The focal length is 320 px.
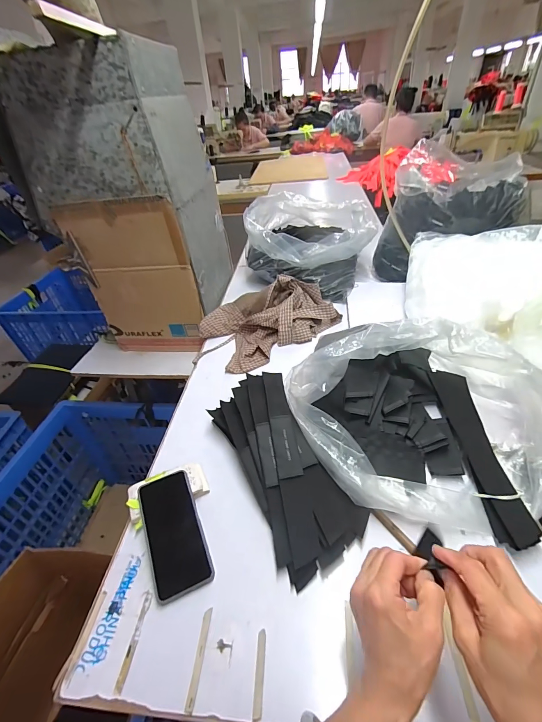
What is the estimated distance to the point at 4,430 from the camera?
3.460 ft

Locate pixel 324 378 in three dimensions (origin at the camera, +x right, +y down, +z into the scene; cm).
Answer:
(9.8, 3.1, 58.8)

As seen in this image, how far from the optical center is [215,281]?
39.73 inches

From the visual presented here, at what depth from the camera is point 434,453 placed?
0.547 meters

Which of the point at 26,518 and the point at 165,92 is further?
the point at 26,518

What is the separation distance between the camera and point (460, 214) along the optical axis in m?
0.824

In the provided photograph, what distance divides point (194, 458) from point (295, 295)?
0.484 meters

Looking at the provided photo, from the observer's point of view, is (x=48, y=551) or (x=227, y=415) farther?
(x=48, y=551)

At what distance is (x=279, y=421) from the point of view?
0.544m

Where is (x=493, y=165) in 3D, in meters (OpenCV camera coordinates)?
(1.371, -1.204, 1.999)

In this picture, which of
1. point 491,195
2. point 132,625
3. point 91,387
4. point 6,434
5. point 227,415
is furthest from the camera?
point 91,387

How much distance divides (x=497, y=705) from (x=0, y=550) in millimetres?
1167

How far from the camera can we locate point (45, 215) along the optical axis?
758mm

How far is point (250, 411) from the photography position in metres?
0.575

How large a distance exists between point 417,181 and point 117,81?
77.3 centimetres

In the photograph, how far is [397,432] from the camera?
1.831ft

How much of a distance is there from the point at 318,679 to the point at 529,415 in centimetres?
49.0

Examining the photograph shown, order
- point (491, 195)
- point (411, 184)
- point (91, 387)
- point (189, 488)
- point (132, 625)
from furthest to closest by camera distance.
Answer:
point (91, 387) → point (411, 184) → point (491, 195) → point (189, 488) → point (132, 625)

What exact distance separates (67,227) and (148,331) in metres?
0.318

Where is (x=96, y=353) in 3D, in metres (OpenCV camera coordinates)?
(-0.544, -0.025, 1.009)

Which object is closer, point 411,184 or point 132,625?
point 132,625

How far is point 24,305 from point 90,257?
1.308 metres

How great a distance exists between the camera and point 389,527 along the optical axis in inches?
18.62
